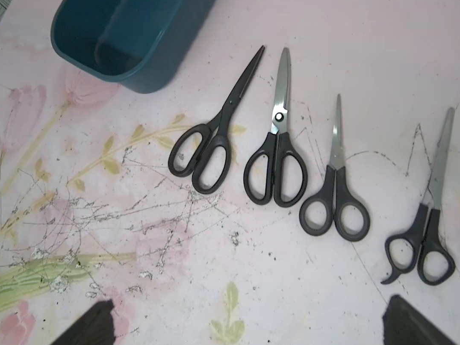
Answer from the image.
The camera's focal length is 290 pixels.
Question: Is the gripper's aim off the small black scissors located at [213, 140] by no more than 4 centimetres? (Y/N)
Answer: N

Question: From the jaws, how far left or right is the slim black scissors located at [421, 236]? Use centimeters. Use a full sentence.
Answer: Centering the tool tip on the slim black scissors located at [421, 236] calls for a sideways translation of 15.4 centimetres to the right.

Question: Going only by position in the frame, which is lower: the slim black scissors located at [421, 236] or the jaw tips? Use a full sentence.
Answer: In the frame, the jaw tips appear lower than the slim black scissors located at [421, 236].

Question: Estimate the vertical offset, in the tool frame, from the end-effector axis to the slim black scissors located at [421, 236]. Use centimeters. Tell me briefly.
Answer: It's 8.7 centimetres down.

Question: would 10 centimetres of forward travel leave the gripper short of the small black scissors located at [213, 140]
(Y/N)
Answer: Y

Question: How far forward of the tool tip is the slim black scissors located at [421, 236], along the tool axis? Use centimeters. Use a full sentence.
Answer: The forward distance from the fingertips along the approach axis to the slim black scissors located at [421, 236] is 13.4 centimetres.

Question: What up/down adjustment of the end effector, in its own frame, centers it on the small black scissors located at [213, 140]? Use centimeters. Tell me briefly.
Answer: Move 4.7 centimetres down.

